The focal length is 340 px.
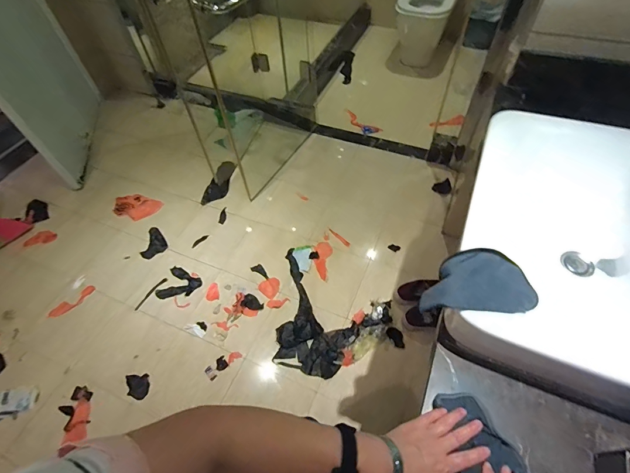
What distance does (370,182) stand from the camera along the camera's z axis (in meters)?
1.827

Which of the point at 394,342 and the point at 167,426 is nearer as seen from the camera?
the point at 167,426

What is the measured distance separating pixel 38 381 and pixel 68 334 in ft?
0.606

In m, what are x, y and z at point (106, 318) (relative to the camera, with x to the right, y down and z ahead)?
(-0.873, 0.342, 1.437)

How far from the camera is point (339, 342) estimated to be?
1.317 m

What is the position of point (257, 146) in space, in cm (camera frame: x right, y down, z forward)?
(-34.5, -54.1, 205.5)

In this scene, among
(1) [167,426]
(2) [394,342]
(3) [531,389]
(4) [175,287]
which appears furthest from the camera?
(4) [175,287]

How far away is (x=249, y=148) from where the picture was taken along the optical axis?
81.04 inches

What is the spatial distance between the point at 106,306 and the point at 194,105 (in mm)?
1347

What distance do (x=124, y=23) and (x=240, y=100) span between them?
0.914m

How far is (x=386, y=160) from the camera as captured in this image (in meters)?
1.924

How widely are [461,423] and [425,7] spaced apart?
2610 millimetres

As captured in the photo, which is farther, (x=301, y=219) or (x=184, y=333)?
(x=301, y=219)

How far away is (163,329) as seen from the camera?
1398mm

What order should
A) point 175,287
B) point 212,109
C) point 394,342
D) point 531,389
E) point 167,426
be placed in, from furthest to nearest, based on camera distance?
point 212,109, point 175,287, point 394,342, point 531,389, point 167,426

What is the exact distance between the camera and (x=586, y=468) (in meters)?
0.470

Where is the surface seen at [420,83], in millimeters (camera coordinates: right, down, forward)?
(777, -1132, 2540)

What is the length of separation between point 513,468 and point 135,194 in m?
1.881

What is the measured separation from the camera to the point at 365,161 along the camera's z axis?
6.291 feet

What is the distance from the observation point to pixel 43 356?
135.2cm

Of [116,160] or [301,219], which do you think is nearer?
[301,219]

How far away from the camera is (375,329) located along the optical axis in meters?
1.328

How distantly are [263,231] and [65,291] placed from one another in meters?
0.898
